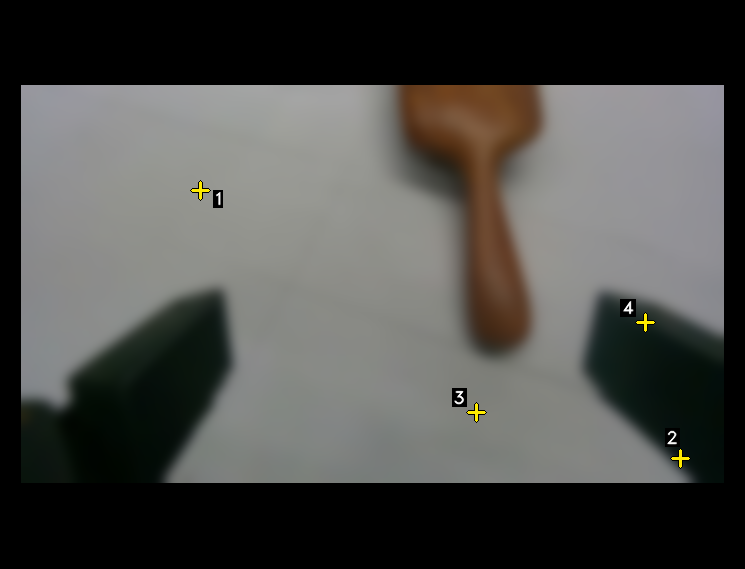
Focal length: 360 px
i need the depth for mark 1 Somewhere near 23.9 cm.
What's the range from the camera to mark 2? I'd say 6.9 cm.
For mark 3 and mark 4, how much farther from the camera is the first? By about 9.9 cm.
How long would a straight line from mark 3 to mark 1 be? They're about 21.6 cm apart.
